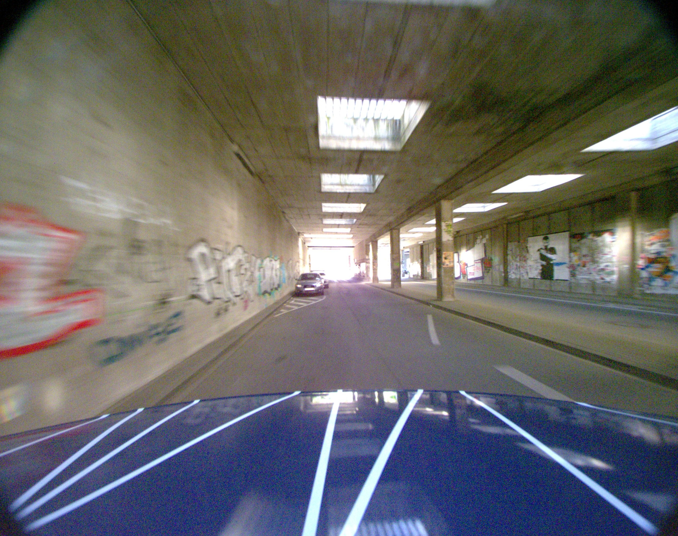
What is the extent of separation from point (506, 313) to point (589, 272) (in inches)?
334

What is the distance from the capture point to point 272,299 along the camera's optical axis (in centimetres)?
1087

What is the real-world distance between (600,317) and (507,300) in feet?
13.6

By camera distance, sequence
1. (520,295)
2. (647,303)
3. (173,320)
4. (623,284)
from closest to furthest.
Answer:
(173,320)
(647,303)
(623,284)
(520,295)

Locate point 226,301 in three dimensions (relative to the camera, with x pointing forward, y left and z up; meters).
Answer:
(5.85, 2.80, -0.75)

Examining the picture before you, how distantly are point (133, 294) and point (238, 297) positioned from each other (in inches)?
143

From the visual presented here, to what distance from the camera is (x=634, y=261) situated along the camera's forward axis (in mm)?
10014

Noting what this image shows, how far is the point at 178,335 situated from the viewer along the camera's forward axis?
3.91 metres

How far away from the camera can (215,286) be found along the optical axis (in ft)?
17.4

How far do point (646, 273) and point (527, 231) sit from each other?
6.34 m

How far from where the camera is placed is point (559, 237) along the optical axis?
13.4 metres

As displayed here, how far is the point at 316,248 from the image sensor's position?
40399 mm

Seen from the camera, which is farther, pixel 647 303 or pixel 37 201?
pixel 647 303

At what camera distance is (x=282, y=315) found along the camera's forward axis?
8973 millimetres

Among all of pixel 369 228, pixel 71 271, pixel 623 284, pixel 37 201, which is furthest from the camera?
pixel 369 228

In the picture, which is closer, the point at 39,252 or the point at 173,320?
the point at 39,252

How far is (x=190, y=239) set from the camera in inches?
173

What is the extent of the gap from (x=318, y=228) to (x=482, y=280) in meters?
14.4

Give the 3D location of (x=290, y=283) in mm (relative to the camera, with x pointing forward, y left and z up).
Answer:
(16386, 3428, -878)

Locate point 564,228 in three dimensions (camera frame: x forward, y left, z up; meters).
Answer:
(13.03, -12.28, 2.32)

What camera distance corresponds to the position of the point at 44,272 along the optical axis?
2097 mm

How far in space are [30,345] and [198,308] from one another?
259 cm

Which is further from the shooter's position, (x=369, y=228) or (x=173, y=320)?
(x=369, y=228)
